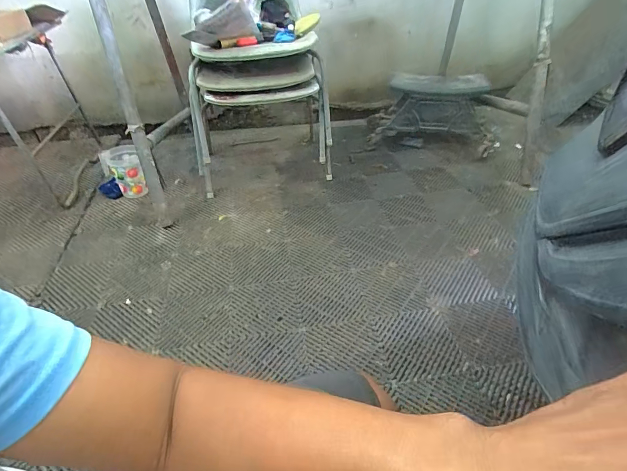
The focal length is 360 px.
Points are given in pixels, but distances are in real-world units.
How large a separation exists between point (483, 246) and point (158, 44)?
75.12 inches

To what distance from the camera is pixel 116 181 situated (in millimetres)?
1529

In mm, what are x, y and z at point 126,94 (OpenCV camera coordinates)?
(-633, -478, 1213)

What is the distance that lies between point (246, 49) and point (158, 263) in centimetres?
80.0

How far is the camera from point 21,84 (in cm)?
198.0

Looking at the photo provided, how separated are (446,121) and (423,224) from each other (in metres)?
0.660

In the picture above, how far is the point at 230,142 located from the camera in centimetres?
198.1

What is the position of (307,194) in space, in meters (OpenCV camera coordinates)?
(-0.027, -0.182, 1.577)

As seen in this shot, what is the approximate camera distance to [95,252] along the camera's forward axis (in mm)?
1301

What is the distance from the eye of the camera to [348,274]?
118.6 centimetres

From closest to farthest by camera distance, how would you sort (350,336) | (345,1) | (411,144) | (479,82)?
(350,336), (479,82), (411,144), (345,1)

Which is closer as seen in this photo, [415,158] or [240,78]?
[240,78]

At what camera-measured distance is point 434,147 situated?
184.4cm

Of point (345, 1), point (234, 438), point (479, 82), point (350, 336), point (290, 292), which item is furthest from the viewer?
point (345, 1)

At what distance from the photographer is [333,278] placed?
1.169m

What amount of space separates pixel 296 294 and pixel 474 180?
102.2cm

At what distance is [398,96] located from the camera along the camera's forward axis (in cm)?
196.2

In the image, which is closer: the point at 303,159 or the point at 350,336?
the point at 350,336

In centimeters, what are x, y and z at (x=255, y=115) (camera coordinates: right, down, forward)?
(-37.6, -78.1, 233.0)

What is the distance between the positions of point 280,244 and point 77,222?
0.860 metres

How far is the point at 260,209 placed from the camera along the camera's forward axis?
58.75 inches

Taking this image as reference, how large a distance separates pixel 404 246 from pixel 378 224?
16.1cm

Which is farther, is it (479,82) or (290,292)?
(479,82)
